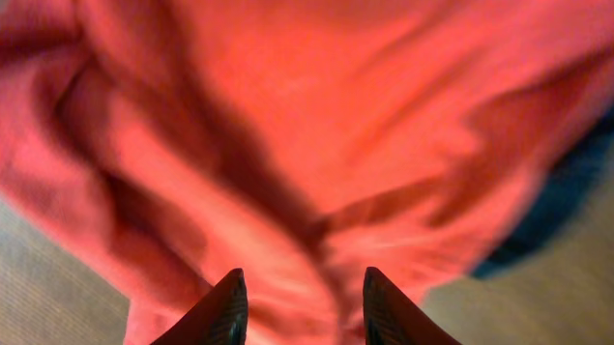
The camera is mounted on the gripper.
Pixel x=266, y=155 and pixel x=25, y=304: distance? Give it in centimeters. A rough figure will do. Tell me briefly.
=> In the real scene, pixel x=266, y=155 and pixel x=25, y=304 are separated by 16cm, point to point.
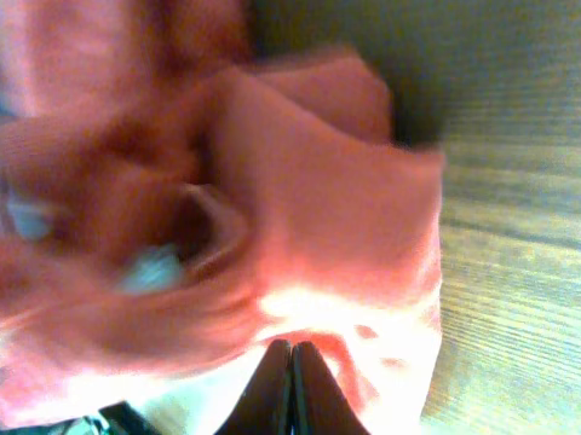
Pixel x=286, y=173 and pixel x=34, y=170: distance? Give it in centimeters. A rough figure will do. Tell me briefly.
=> In the real scene, pixel x=286, y=173 and pixel x=34, y=170 are separated by 8cm, point to point.
